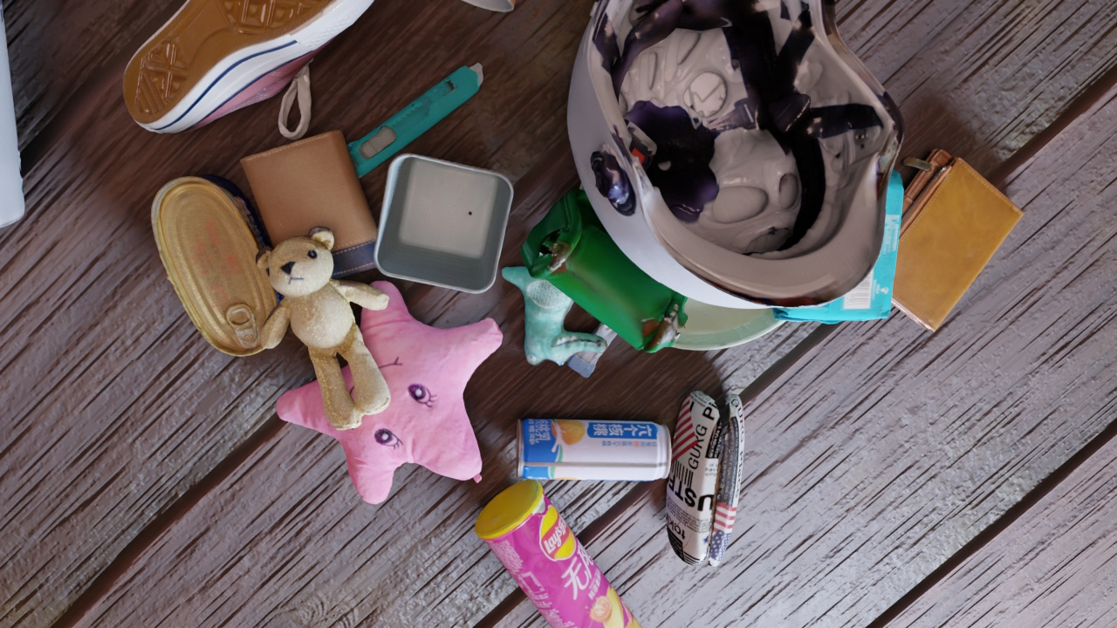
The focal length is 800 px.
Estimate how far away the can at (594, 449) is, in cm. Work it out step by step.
Opposite edges: (516, 449), (671, 451)
Actual size ≈ 13.9 cm
Size in pixels = √((671 − 516)² + (451 − 449)²) = 155 px
Depth = focal length × actual size ÷ size in pixels = 800 × 13.9 ÷ 155 = 71.7 cm
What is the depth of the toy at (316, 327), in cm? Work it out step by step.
Opposite edges: (257, 255), (388, 405)
Actual size ≈ 15.4 cm
Size in pixels = √((388 − 257)² + (405 − 255)²) = 199 px
Depth = focal length × actual size ÷ size in pixels = 800 × 15.4 ÷ 199 = 61.9 cm
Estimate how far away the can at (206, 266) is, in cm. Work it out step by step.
Opposite edges: (185, 176), (251, 355)
Actual size ≈ 15.5 cm
Size in pixels = √((251 − 185)² + (355 − 176)²) = 191 px
Depth = focal length × actual size ÷ size in pixels = 800 × 15.5 ÷ 191 = 64.9 cm
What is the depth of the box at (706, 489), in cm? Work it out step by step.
Opposite edges: (709, 396), (692, 565)
Actual size ≈ 15.5 cm
Size in pixels = √((709 − 692)² + (565 − 396)²) = 170 px
Depth = focal length × actual size ÷ size in pixels = 800 × 15.5 ÷ 170 = 72.9 cm
